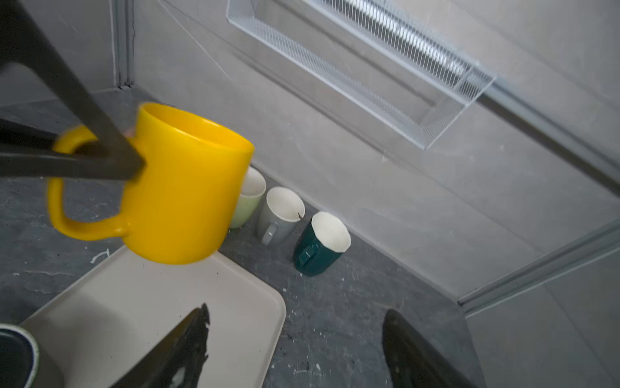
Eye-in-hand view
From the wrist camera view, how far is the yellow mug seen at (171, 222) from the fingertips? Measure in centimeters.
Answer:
about 10.4 centimeters
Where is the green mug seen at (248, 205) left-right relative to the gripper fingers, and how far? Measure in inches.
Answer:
left 3.2 inches
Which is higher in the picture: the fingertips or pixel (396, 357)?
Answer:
the fingertips
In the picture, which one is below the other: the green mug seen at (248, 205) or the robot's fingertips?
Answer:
the robot's fingertips
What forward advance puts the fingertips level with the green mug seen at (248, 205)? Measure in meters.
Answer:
about 0.284 meters
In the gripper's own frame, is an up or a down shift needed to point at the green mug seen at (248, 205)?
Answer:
down
